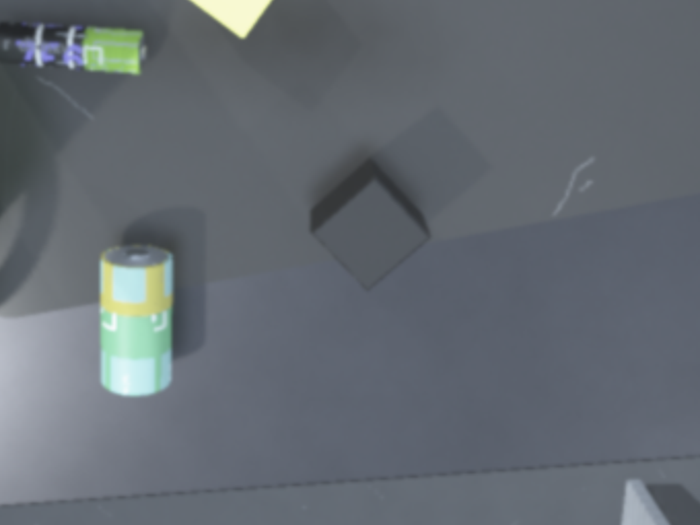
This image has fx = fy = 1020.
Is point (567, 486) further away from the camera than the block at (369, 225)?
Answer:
yes
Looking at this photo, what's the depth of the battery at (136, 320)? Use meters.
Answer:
about 0.363 m
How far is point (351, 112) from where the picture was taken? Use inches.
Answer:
about 14.5 in
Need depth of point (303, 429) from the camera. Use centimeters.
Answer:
about 40.9 cm
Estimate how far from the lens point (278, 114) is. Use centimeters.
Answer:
about 36.7 cm
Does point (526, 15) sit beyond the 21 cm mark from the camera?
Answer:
yes
